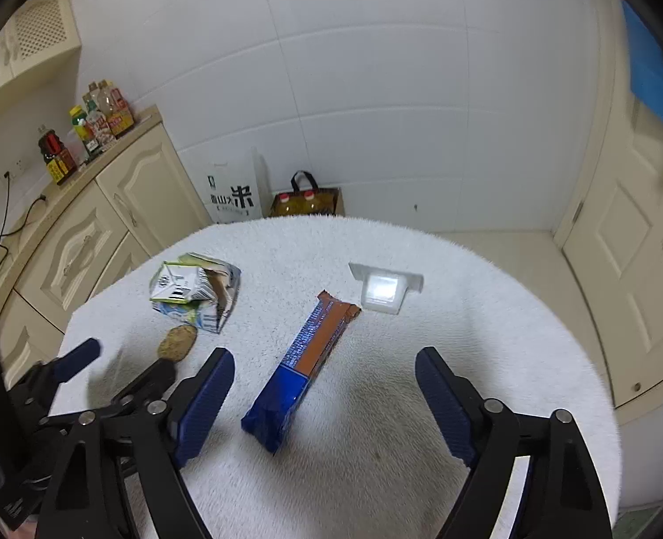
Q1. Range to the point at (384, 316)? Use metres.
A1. 0.174m

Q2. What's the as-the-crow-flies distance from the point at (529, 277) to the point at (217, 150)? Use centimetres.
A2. 135.7cm

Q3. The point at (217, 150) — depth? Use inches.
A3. 34.9in

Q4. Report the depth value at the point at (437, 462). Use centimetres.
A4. 11.0cm

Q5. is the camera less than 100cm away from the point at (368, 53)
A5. yes

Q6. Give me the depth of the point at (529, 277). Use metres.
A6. 0.933m

